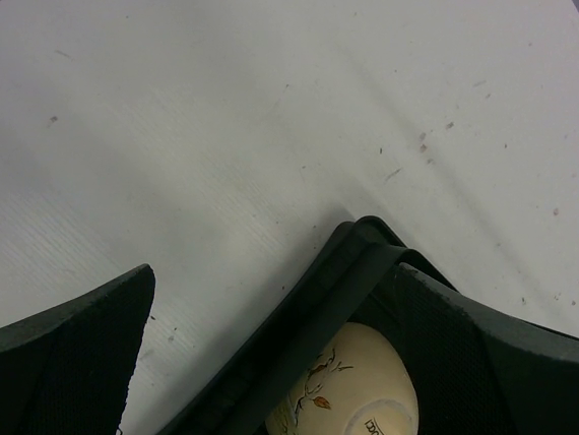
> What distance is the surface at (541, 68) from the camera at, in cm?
41.5 cm
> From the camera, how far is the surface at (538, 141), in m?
0.418 m
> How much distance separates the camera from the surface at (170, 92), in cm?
31.7 cm
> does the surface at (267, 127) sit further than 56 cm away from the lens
no
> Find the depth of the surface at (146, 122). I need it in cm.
31.3 cm
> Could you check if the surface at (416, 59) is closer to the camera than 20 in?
yes
